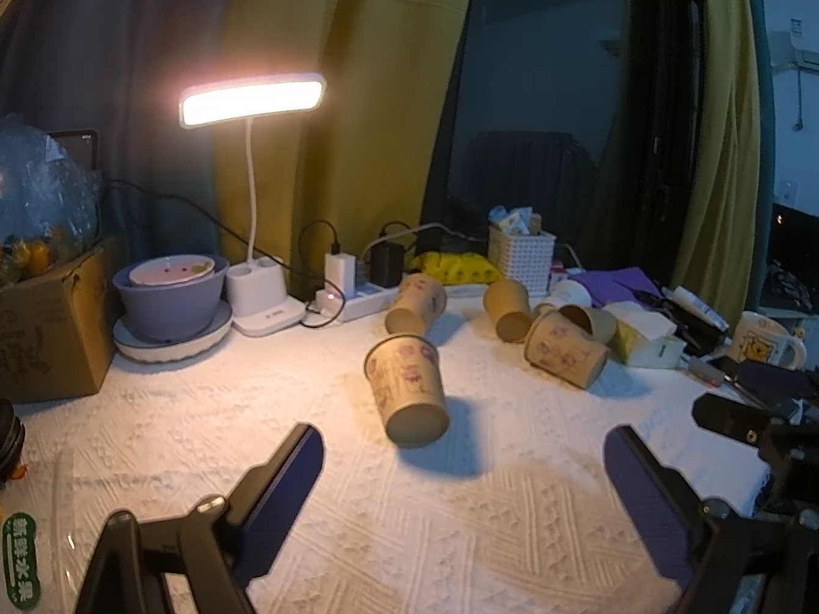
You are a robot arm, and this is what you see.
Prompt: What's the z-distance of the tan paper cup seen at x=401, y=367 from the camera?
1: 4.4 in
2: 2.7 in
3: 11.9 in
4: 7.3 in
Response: 3

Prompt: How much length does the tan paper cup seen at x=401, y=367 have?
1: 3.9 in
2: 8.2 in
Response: 1

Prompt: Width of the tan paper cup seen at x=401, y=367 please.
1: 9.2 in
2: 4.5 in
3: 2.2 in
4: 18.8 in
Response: 3

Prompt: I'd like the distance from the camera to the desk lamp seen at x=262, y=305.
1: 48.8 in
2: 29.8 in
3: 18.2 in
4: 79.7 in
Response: 3

